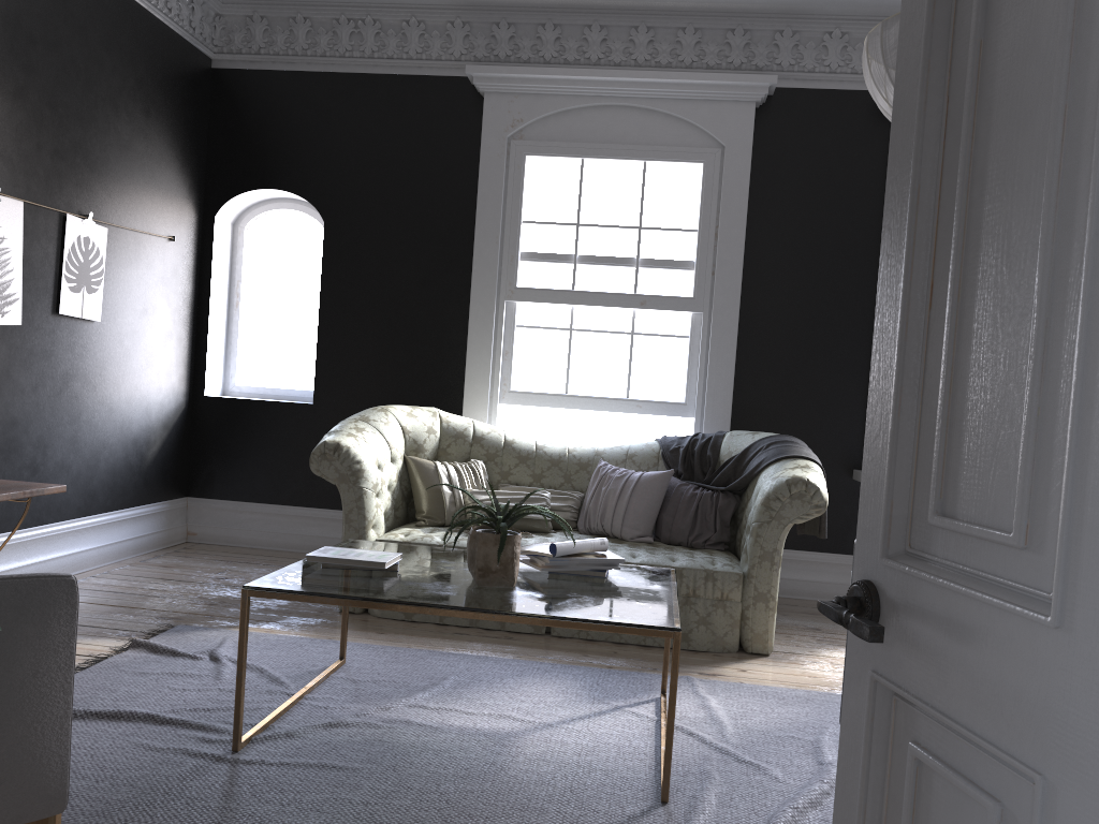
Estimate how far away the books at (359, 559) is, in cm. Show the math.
Opposite edges: (305, 554), (398, 562)
Actual size ≈ 35.0 cm
Size in pixels = √((398 − 305)² + (562 − 554)²) = 93 px
Focal length ≈ 950 px
Distance = focal length × actual size / size in pixels = 950 × 35.0 / 93 = 357.5 cm
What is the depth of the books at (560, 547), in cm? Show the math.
Opposite edges: (524, 553), (608, 542)
Actual size ≈ 34.1 cm
Size in pixels = √((608 − 524)² + (553 − 542)²) = 85 px
Distance = focal length × actual size / size in pixels = 950 × 34.1 / 85 = 381.1 cm
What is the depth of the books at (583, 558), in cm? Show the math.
Opposite edges: (531, 557), (623, 558)
Actual size ≈ 37.2 cm
Size in pixels = √((623 − 531)² + (558 − 557)²) = 92 px
Distance = focal length × actual size / size in pixels = 950 × 37.2 / 92 = 384.1 cm
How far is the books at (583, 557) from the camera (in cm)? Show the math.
Opposite edges: (550, 558), (624, 558)
Actual size ≈ 29.7 cm
Size in pixels = 624 − 550 = 74 px
Distance = focal length × actual size / size in pixels = 950 × 29.7 / 74 = 381.3 cm
